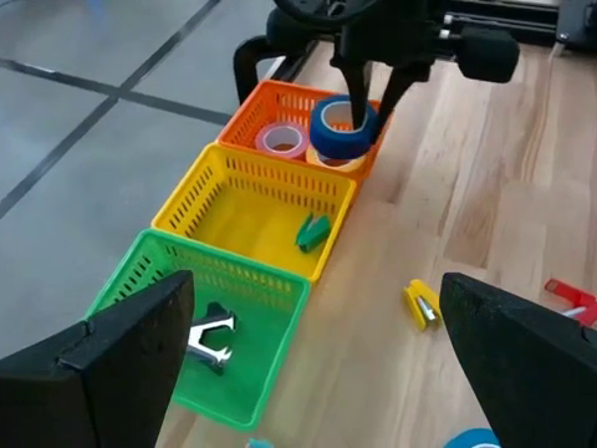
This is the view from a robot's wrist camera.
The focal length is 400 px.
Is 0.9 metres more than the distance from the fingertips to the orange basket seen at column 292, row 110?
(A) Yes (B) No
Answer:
(A) Yes
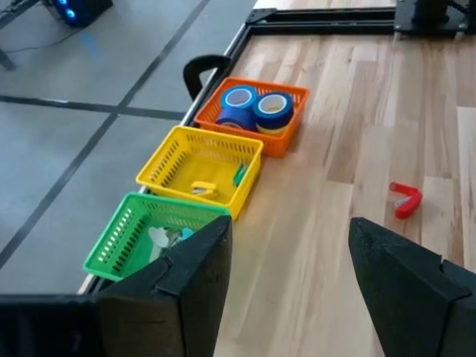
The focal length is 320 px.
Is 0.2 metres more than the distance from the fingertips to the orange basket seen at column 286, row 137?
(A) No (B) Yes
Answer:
(A) No
